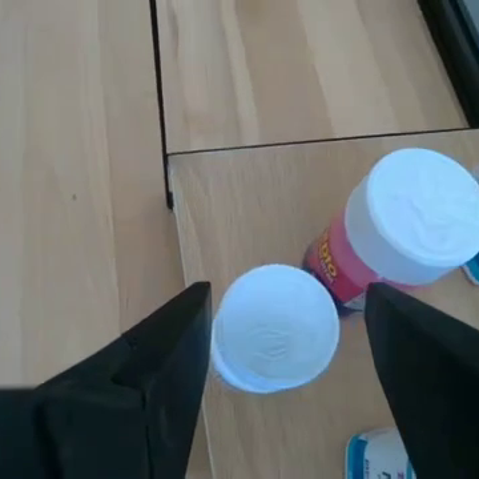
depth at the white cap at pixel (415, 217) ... 4.7 inches
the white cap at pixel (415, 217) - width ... 1.6 inches
